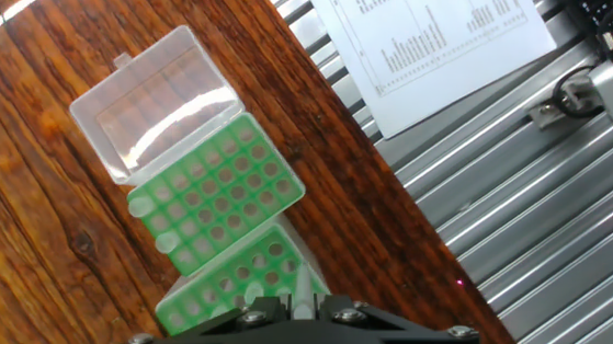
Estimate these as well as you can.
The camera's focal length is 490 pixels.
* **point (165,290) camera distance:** 55.1 cm.
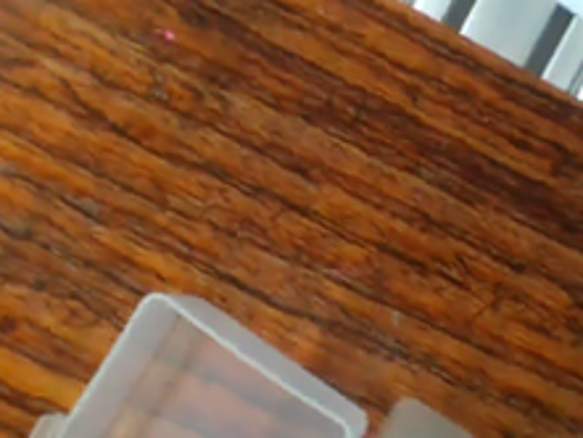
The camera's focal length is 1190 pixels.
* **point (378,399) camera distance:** 52.4 cm.
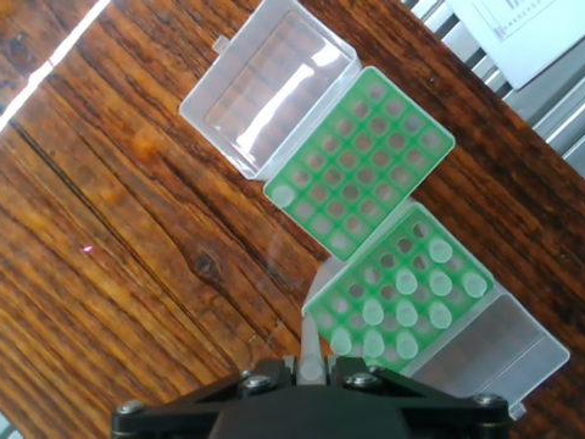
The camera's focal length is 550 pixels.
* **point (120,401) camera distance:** 60.5 cm.
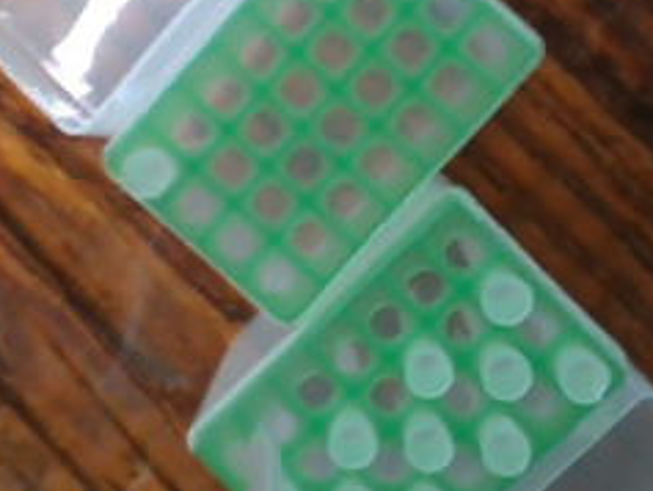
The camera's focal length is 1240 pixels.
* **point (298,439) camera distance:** 41.3 cm.
